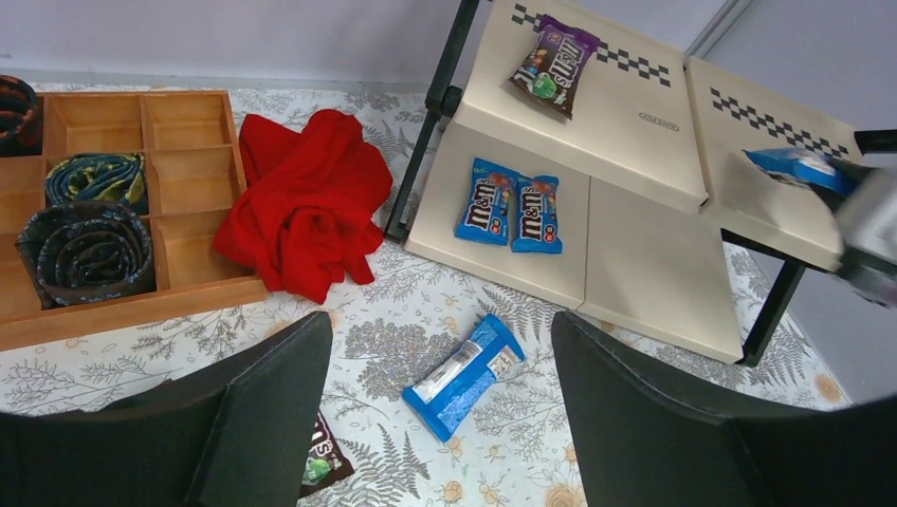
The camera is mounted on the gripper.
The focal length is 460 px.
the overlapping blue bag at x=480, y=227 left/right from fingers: 3.8 cm right
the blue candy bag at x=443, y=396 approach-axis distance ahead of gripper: 10.6 cm
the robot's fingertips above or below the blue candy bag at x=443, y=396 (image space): above
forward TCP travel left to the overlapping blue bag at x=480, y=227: 29.7 cm
